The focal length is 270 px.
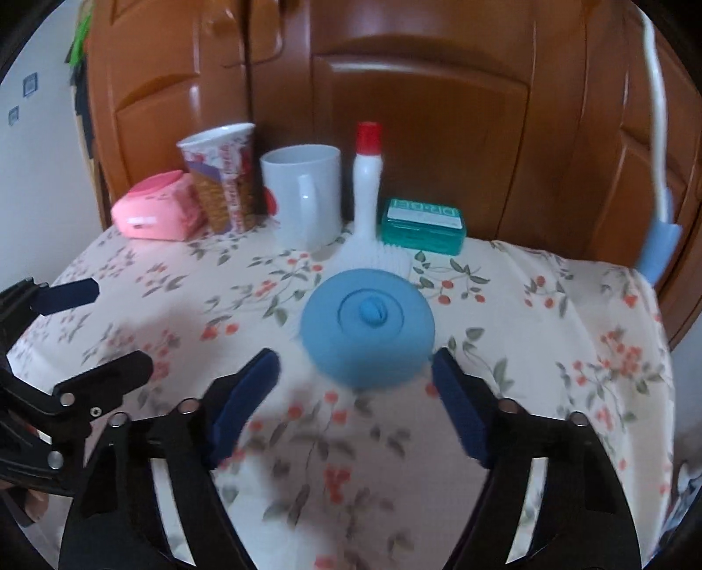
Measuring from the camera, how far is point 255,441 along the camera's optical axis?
5.39 inches

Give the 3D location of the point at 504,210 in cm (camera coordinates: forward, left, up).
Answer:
(28.3, -19.1, 9.4)

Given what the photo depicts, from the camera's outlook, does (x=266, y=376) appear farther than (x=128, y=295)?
No

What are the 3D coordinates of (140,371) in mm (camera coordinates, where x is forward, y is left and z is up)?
(88, 92, -37)

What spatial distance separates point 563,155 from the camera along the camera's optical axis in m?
0.21

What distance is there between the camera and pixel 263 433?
0.14m

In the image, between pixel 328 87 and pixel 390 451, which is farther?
pixel 328 87

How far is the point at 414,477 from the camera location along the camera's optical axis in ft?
0.40

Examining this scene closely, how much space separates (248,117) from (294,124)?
6.1cm

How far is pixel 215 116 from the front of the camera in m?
0.26

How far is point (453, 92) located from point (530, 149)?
108 mm

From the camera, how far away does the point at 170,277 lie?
0.820ft

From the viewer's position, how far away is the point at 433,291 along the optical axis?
9.18 inches

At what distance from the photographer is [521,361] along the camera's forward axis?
174 mm

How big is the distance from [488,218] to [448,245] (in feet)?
0.28

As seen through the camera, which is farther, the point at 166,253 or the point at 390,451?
the point at 166,253

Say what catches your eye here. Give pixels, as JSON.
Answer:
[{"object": "blue-headed brush", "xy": [658, 250]}]

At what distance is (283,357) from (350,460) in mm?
86
